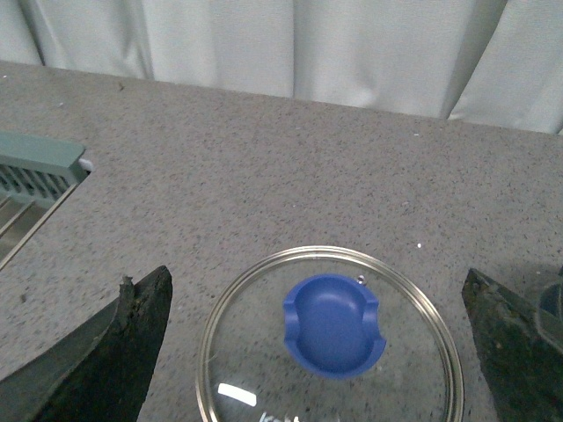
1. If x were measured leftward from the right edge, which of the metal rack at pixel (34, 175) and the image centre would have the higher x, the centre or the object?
the object
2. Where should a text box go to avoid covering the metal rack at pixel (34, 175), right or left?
right
